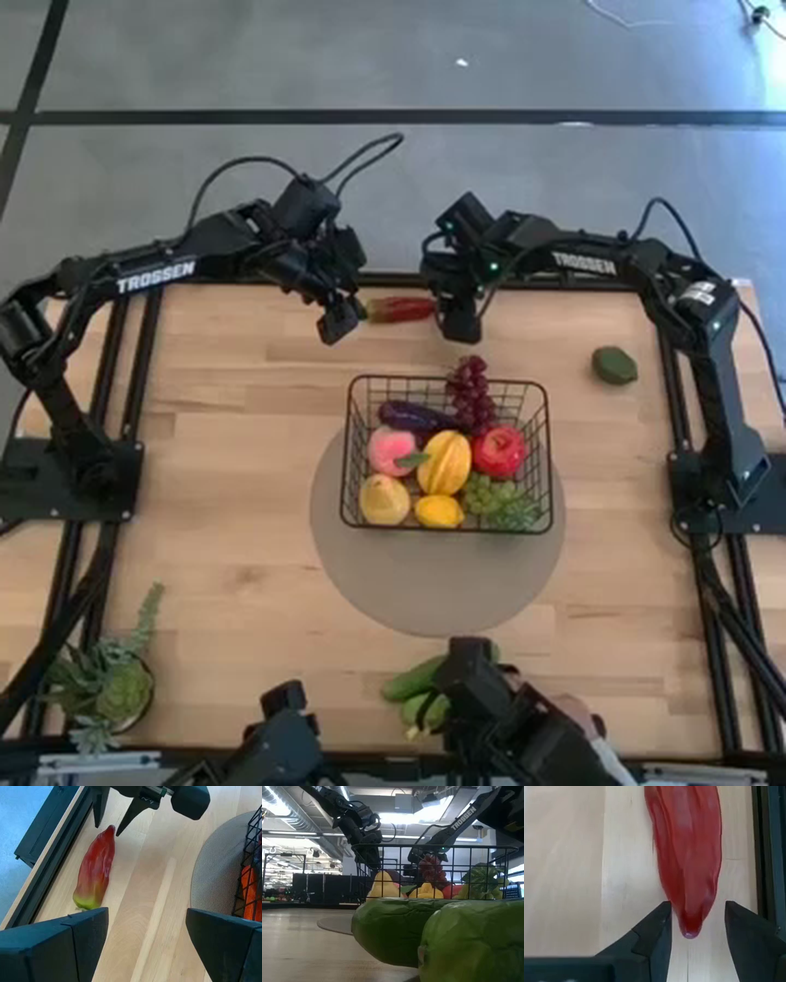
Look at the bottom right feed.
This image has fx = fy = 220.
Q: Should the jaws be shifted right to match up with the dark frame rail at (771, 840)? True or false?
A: True.
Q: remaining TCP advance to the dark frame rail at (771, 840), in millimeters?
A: Around 41 mm.
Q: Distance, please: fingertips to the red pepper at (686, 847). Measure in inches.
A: Around 1.5 in.
